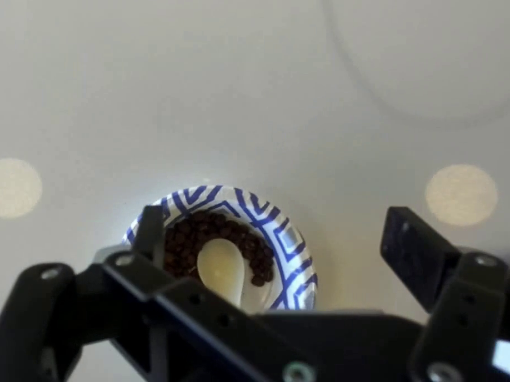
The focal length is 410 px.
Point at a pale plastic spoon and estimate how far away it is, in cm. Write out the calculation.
Position in the image: (221, 263)
Endpoints: (197, 267), (244, 275)
Apparent span = √((244 - 197)² + (275 - 267)²) = 48 px
Physical span ≈ 3.8 cm
Distance from the camera = focal length · physical span / apparent span = 410 · 3.8 / 48 = 32.5 cm
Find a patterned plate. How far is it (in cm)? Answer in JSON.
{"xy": [288, 292], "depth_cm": 30.8}
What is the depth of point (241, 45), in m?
0.32
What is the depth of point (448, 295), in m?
0.09
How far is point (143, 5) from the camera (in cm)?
32.5
